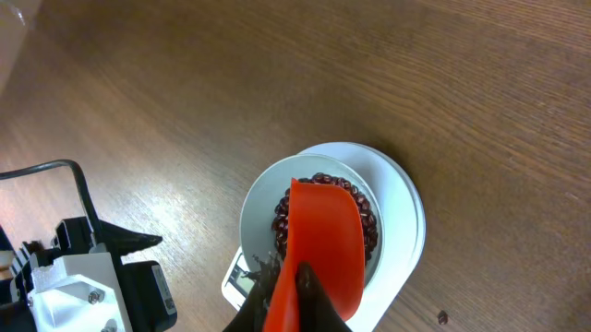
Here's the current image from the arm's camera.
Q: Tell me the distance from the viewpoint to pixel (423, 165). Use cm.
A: Depth: 27.8 centimetres.
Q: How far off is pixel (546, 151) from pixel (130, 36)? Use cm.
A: I'd say 58.7 centimetres.
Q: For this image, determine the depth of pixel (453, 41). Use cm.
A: Close to 28.1 centimetres.
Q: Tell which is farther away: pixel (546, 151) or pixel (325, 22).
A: My answer is pixel (325, 22).
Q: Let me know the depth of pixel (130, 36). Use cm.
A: The depth is 50.4 centimetres.
